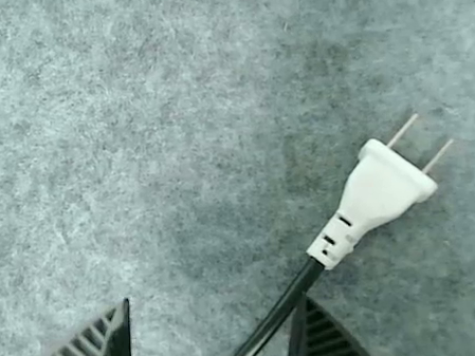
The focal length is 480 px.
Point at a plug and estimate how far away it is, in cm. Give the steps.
Pixel: (385, 184)
Edge pixels: (357, 164), (396, 218)
Apparent size = √((396 − 357)² + (218 − 164)²) = 67 px
Physical size ≈ 1.9 cm
Distance = focal length × physical size / apparent size = 480 × 1.9 / 67 = 13.6 cm
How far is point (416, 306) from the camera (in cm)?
14.8
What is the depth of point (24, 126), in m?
0.17
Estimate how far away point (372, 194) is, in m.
0.14
